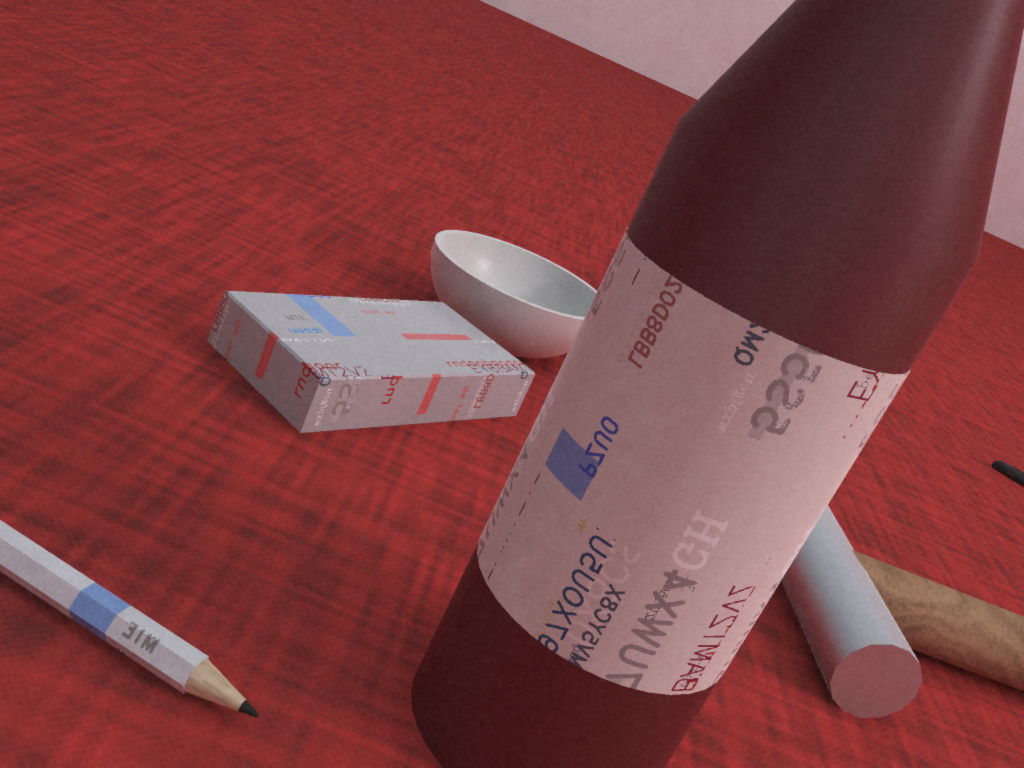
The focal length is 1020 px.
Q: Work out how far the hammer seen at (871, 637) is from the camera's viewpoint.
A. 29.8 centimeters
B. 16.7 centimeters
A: A
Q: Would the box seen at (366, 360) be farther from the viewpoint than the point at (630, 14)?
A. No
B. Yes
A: A
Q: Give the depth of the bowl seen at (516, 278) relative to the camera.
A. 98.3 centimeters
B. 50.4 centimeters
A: B
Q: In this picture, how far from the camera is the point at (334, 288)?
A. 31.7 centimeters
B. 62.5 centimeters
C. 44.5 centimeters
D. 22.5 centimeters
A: C
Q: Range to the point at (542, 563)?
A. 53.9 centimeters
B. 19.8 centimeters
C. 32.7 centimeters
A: B
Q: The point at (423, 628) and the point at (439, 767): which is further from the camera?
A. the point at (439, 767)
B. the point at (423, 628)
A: B
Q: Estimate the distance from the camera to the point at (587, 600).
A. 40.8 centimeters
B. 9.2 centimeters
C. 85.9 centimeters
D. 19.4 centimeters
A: D
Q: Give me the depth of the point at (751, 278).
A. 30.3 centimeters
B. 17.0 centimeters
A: B
